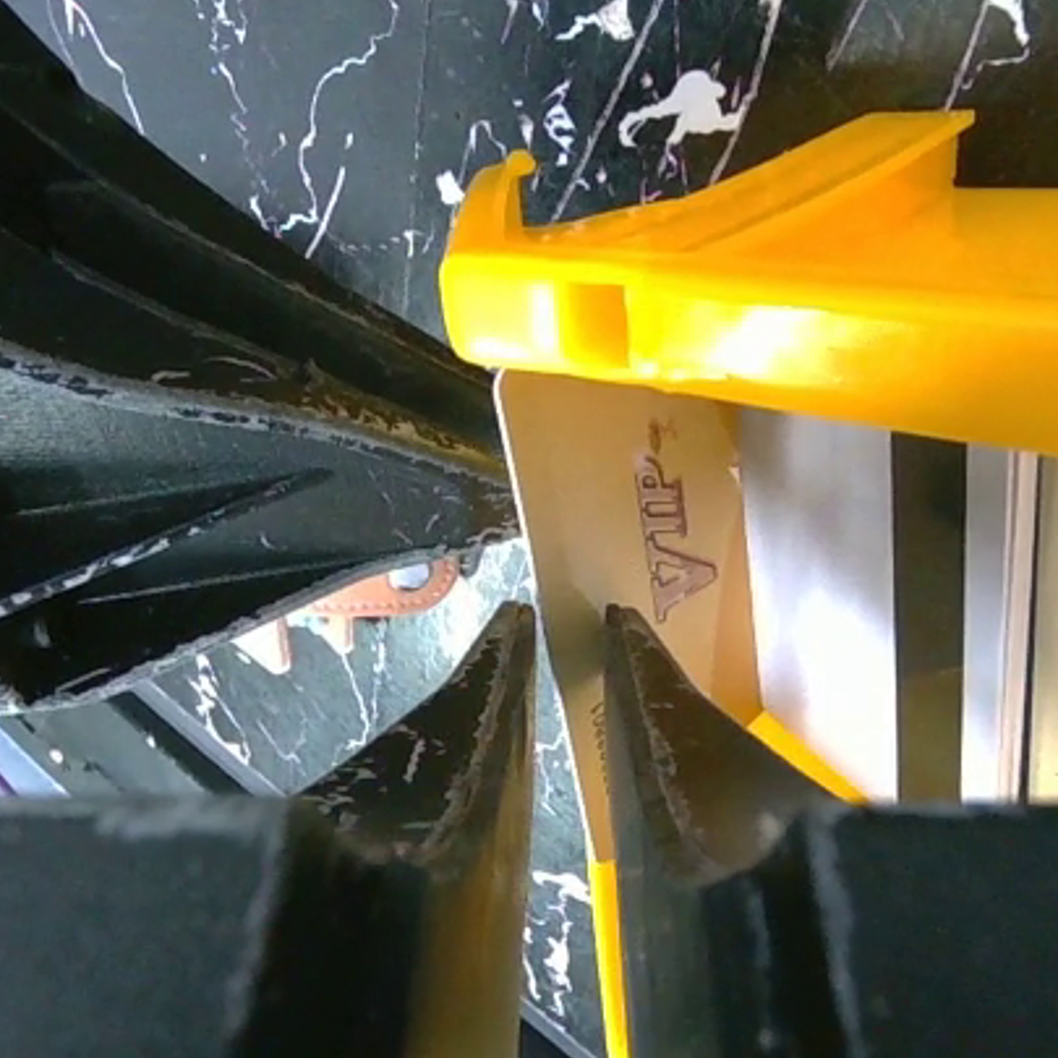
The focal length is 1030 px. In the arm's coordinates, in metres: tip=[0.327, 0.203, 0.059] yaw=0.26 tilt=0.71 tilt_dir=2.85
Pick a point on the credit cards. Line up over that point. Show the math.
Credit cards: at (654, 536)
Where the gripper would land: (573, 627)
Gap right in the image ≈ 0.006 m
Gap up in the image ≈ 0.012 m
Image right, in the arm's axes = (cos(yaw), sin(yaw)) = (cos(0.26), sin(0.26)) = (0.966, 0.257)
Image up, in the arm's axes = (-sin(yaw), cos(yaw)) = (-0.257, 0.966)
Move = gap right × image right + gap up × image up = 0.006 × (0.966, 0.257) + 0.012 × (-0.257, 0.966) = (0.003, 0.013) m
New position = tip + move = (0.327, 0.203) + (0.003, 0.013) = (0.330, 0.216) m
Distance to move = √(0.003² + 0.013²) = 0.013 m
Lined up already (within 0.02 m)? 0.013 < 0.02, so yes
